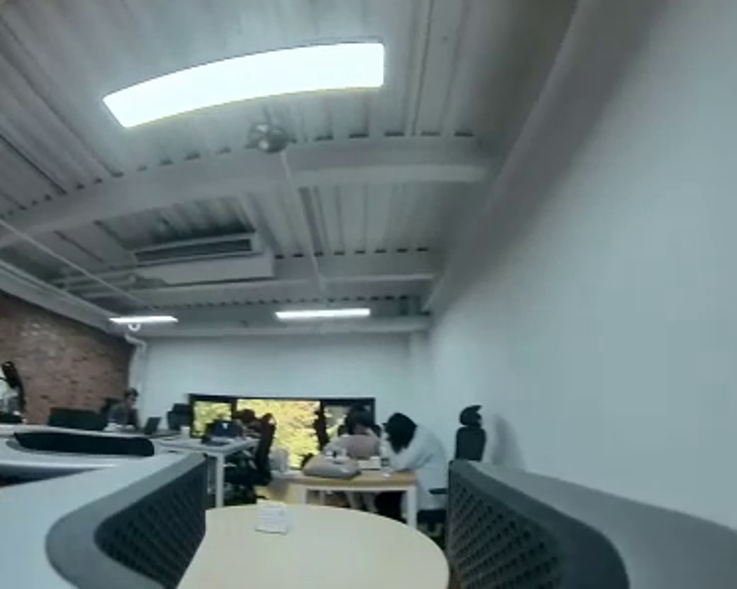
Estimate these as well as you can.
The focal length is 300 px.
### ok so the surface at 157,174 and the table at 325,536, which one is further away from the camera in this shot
The surface at 157,174

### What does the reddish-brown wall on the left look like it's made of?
Brick

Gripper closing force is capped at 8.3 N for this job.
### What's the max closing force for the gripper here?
The closing force is capped at 8.3 N.

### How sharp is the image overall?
Soft and a bit blurry

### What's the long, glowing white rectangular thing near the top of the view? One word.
Light

